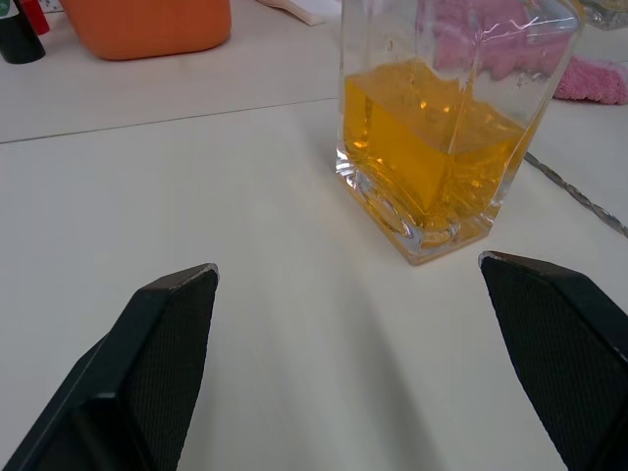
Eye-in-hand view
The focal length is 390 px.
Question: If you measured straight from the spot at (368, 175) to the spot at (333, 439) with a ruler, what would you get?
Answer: ~136 millimetres

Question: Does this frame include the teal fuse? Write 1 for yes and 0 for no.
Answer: 0

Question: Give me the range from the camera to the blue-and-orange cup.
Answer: I don't see any blue-and-orange cup in this image.

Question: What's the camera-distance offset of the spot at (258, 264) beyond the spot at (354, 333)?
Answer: ~27 millimetres

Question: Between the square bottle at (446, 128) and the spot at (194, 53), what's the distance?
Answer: ~342 millimetres

